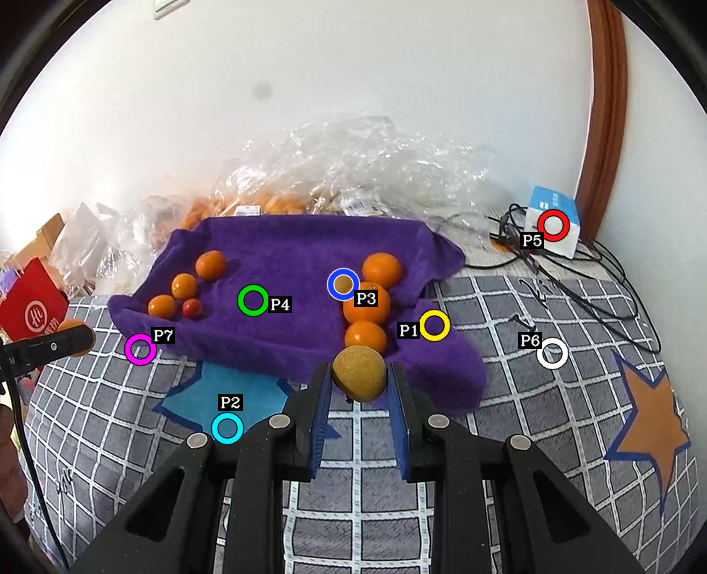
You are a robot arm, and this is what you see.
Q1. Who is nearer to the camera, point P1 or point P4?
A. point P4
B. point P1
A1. B

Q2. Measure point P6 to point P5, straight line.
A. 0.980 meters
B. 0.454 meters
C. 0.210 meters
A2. C

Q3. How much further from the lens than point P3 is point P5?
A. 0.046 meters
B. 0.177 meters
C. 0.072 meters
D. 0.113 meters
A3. A

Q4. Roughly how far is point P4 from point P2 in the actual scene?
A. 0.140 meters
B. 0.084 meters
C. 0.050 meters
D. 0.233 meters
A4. A

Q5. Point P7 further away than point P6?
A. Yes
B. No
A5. A

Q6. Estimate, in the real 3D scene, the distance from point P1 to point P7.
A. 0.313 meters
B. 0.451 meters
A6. A

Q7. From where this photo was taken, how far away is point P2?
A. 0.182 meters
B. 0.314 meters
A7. A

